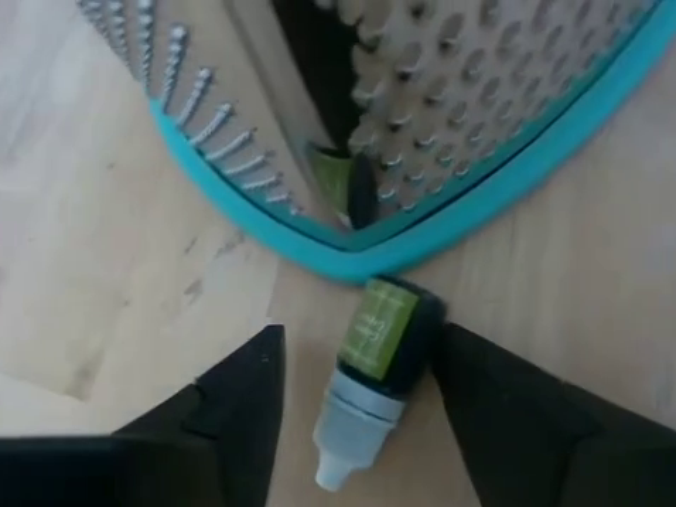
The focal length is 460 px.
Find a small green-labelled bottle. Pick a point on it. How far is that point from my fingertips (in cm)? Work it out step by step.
Where the fingertips would meet: at (360, 340), depth: about 11.0 cm
Small green-labelled bottle: at (393, 333), depth: about 8.7 cm
Forward = object depth - fingertip depth = 8.7 - 11.0 = -2.3 cm
Right of the fingertips: about 0.4 cm
Down from the fingertips: about -0.5 cm
Straight-line distance = sqrt(forward^2 + right^2 + down^2) = sqrt((-2.3)^2 + 0.4^2 + (-0.5)^2) = 2.4 cm
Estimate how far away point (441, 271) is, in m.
0.097
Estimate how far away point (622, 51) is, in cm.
9.3
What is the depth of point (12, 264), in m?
0.124
